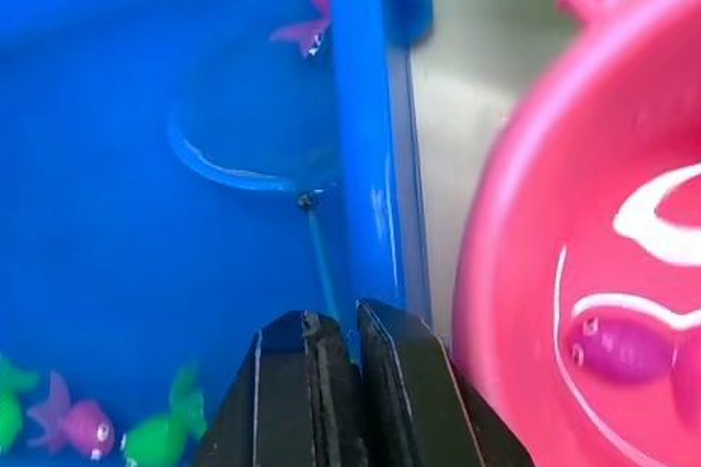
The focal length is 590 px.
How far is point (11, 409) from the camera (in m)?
0.20
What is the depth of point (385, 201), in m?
0.10
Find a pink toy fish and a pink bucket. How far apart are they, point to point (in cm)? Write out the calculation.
Pink toy fish: pixel (79, 425), depth: about 19.2 cm
Pink bucket: pixel (632, 204), depth: about 14.4 cm
Gap across the image: about 16.8 cm
Depth gap = 19.2 - 14.4 = 4.8 cm
Total distance = sqrt(gap across the image^2 + depth gap^2) = sqrt(16.8^2 + 4.8^2) = 17.5 cm
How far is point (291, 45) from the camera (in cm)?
18.2
